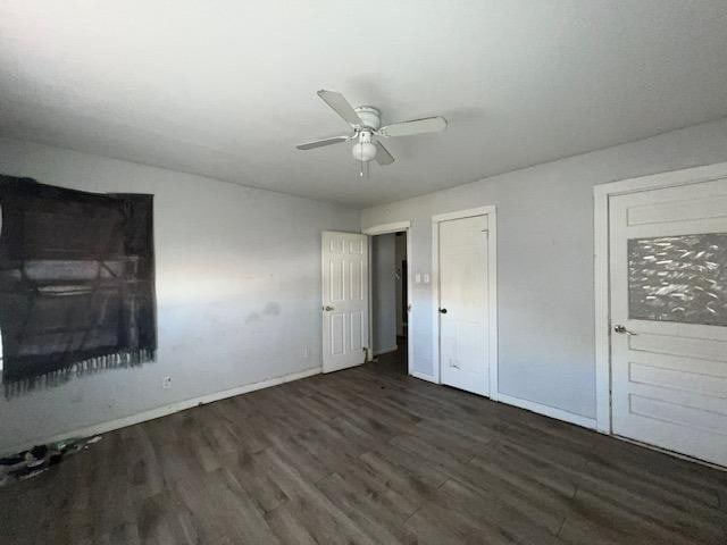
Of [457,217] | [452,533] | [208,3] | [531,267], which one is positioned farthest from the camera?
[457,217]

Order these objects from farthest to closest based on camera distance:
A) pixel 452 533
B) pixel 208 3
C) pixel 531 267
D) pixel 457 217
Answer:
pixel 457 217, pixel 531 267, pixel 452 533, pixel 208 3

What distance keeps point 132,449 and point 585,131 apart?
167 inches

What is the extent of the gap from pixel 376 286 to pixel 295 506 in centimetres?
349

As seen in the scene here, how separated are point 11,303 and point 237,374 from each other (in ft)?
6.26

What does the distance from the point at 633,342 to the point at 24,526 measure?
4.16 m

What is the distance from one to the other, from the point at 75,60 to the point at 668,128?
3.68 metres

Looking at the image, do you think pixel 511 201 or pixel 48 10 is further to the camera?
pixel 511 201

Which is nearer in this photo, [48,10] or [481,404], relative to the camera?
[48,10]

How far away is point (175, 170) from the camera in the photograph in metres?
2.94

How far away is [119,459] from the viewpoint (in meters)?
2.20

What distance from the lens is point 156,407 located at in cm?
283

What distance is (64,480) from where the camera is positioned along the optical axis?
6.46 feet

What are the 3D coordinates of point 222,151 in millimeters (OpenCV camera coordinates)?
(-1200, -1026, 2473)

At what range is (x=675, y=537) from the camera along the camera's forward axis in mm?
1497

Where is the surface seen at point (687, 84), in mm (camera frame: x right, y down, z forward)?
(1792, -1039, 1610)

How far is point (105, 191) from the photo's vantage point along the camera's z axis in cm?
258

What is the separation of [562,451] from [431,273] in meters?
2.13

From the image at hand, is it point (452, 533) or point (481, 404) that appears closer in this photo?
point (452, 533)

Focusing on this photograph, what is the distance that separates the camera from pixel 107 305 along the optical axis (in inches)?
101

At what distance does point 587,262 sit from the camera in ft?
8.25

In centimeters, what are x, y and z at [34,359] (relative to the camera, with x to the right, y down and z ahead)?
(-254, 67, 225)

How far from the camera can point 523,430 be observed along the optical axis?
2.51m
